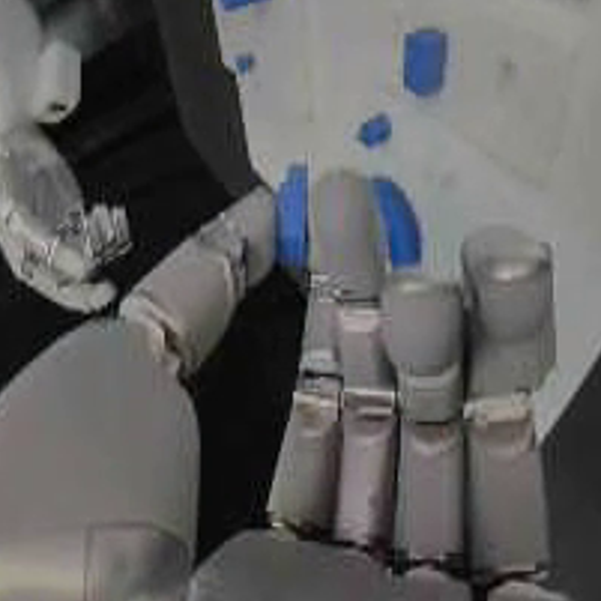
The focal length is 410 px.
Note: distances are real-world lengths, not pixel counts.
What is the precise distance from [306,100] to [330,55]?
0.052 metres

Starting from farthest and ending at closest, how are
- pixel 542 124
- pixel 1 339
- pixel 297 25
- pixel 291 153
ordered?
1. pixel 1 339
2. pixel 291 153
3. pixel 297 25
4. pixel 542 124

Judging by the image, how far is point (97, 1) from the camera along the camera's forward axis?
819 mm

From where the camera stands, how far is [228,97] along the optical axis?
46.3 cm

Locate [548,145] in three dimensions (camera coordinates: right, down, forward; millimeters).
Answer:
(102, -50, 143)

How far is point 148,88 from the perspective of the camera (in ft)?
3.538

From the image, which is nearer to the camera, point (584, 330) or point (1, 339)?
point (584, 330)

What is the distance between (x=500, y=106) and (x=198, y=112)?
0.549 m

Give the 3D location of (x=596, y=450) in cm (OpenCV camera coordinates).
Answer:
(16.4, 6.4, 18.4)

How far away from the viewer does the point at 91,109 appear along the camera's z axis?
1.035m

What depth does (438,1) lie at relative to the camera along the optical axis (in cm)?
16.0

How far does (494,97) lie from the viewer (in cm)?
15.6

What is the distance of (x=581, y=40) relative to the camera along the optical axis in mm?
117

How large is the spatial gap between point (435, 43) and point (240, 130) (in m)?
0.351

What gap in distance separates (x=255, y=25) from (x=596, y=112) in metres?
0.262

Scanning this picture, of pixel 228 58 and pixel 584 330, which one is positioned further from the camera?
pixel 228 58

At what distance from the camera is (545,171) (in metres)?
0.150

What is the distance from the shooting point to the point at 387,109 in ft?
0.742

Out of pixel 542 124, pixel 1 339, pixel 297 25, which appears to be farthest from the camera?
pixel 1 339

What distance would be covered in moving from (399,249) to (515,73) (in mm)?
119

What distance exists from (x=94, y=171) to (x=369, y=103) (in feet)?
3.741

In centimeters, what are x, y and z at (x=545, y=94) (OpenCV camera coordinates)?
(9.8, -6.4, 13.5)
